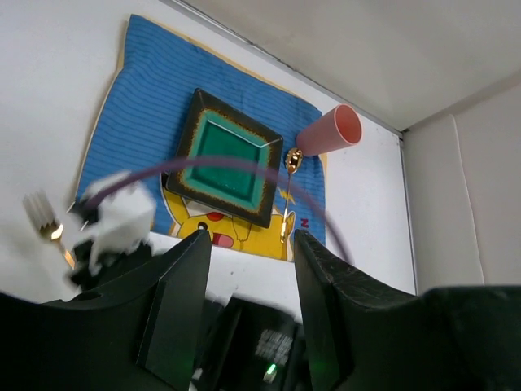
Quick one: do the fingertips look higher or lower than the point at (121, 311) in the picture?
Higher.

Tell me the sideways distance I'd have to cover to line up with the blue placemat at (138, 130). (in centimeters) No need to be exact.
19 cm to the left.

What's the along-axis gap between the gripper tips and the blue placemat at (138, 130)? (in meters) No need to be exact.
Approximately 0.33 m.

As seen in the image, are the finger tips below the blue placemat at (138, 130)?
Yes.

